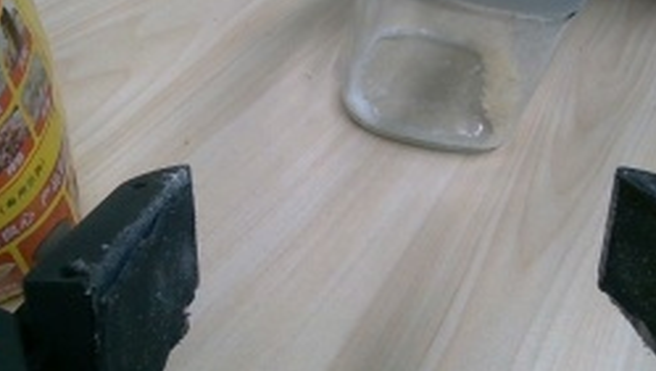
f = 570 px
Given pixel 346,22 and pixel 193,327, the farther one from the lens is pixel 346,22.
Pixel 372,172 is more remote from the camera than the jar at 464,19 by 4 cm.
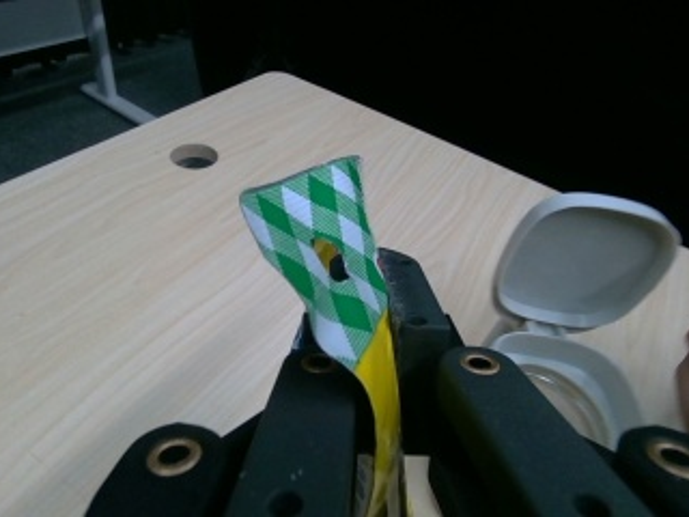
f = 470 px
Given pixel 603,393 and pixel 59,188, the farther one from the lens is pixel 59,188.
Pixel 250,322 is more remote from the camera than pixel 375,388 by 28 cm.
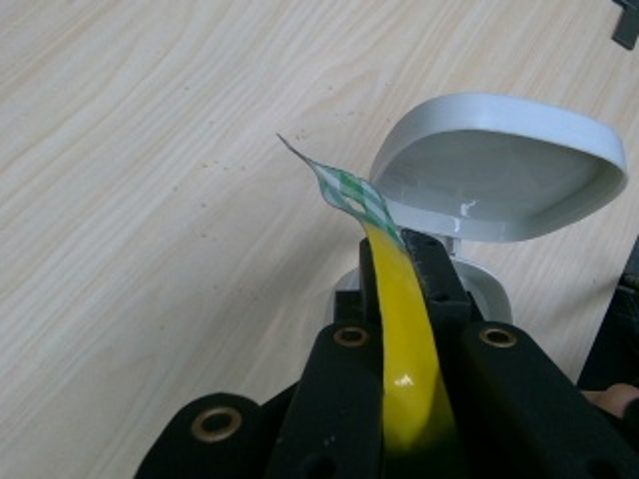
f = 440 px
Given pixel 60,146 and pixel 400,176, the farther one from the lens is pixel 60,146.
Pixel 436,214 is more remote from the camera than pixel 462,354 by 10 cm.
